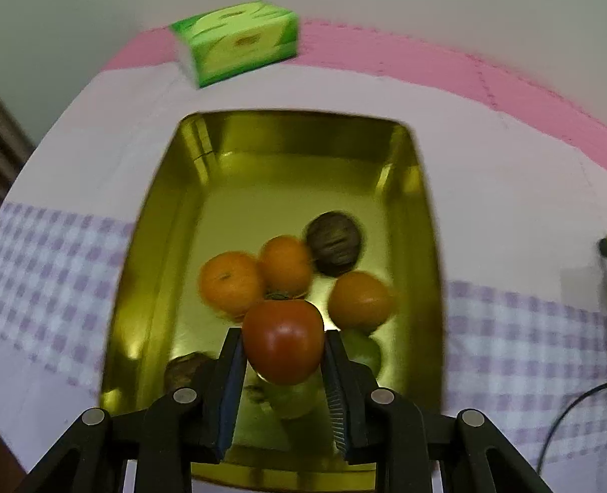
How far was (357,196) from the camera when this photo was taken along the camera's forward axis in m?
0.232

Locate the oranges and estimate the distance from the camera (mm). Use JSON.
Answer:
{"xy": [230, 281], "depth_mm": 168}

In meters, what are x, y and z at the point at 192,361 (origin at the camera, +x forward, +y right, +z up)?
(0.156, -0.061, -0.064)

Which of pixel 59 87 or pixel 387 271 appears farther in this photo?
pixel 59 87

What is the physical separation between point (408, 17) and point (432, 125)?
0.757 ft

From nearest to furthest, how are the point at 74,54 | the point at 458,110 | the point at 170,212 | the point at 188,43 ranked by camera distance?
the point at 170,212
the point at 188,43
the point at 458,110
the point at 74,54

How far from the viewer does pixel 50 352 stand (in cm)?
16.7

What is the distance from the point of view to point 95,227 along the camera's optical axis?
0.709ft

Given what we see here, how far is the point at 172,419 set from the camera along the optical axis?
63 millimetres

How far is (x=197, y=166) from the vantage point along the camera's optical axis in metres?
0.238

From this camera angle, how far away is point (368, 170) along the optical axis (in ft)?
0.799

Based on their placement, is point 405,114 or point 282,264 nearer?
point 282,264

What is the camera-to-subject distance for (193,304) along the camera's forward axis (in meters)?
0.190

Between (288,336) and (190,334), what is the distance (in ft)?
0.350

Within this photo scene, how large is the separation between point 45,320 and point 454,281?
1.048 ft

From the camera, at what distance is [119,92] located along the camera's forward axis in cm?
30.7

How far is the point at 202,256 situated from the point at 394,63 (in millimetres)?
334

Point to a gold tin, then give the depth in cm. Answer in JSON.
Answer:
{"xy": [160, 238], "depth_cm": 19.3}

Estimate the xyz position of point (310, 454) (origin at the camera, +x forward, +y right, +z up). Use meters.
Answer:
(0.151, 0.006, -0.121)
